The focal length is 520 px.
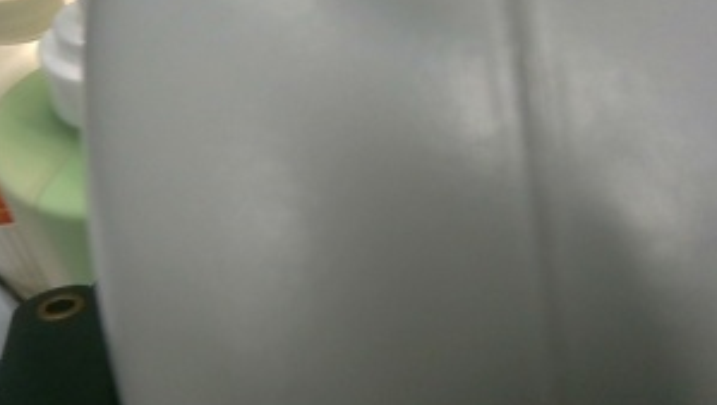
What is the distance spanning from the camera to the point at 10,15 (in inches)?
6.34

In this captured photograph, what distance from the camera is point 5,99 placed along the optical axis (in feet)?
0.49

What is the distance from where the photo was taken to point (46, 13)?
0.17 m

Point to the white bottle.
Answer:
(456,188)

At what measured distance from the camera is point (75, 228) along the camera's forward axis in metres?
0.13

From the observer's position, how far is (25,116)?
0.15 m

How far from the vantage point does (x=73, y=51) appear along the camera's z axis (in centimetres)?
12.4
